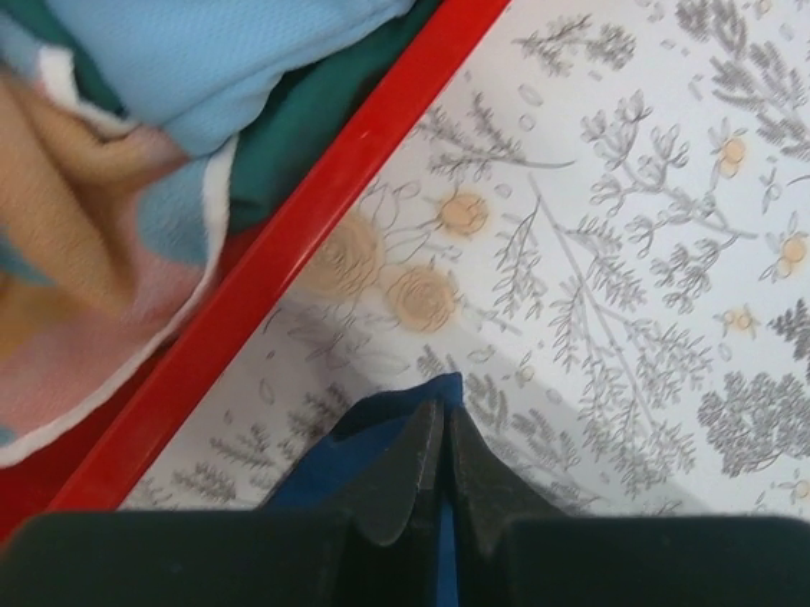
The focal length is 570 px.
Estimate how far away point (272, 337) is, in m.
0.222
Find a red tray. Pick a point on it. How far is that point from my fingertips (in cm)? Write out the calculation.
Where the fingertips would meet: at (443, 417), depth ≈ 14.9 cm
Red tray: at (256, 283), depth ≈ 14.5 cm
Forward = object depth - fingertip depth = 14.5 - 14.9 = -0.4 cm
Right of the fingertips ≈ -4.8 cm
Down from the fingertips ≈ -3.5 cm
Distance = √(forward² + right² + down²) = √((-0.4)² + (-4.8)² + (-3.5)²) = 6.0 cm
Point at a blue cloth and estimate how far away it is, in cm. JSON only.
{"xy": [193, 68], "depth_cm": 13.7}
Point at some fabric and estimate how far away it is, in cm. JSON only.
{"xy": [112, 221], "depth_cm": 15.7}
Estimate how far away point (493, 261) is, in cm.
23.9
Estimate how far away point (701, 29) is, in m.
0.250
